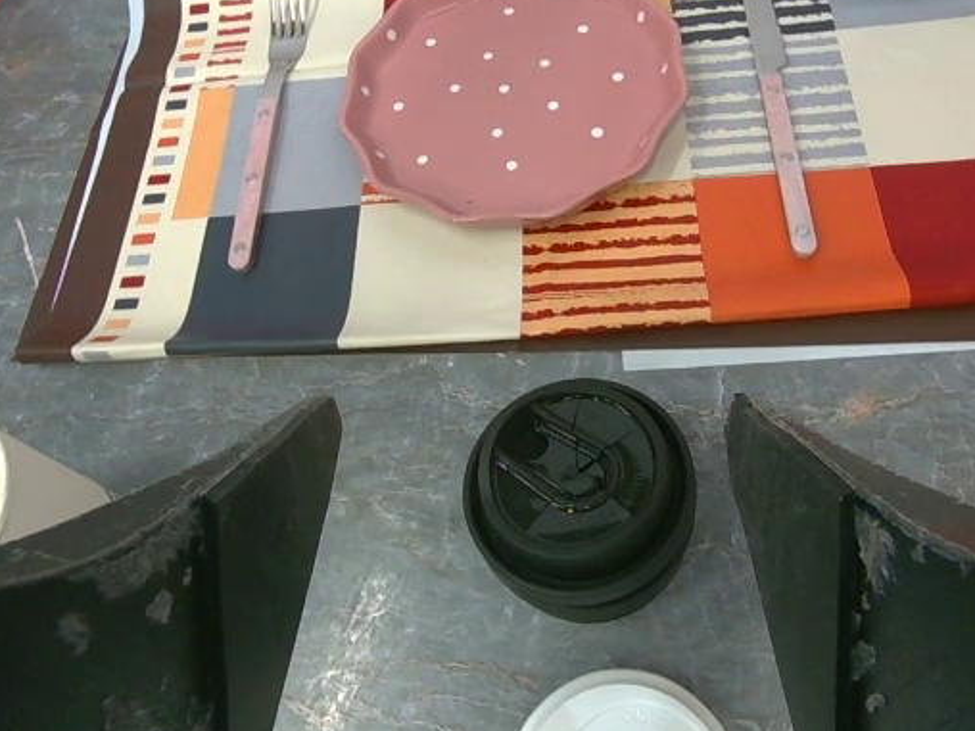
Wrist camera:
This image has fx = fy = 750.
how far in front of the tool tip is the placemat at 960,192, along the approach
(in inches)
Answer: About 8.1 in.
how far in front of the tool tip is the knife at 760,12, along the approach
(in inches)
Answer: About 13.4 in.
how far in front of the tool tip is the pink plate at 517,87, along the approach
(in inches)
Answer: About 11.8 in.
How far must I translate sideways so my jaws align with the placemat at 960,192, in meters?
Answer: Right: 0.214 m.
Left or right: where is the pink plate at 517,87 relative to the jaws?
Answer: Left.
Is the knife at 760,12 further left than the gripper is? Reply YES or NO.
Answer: NO.
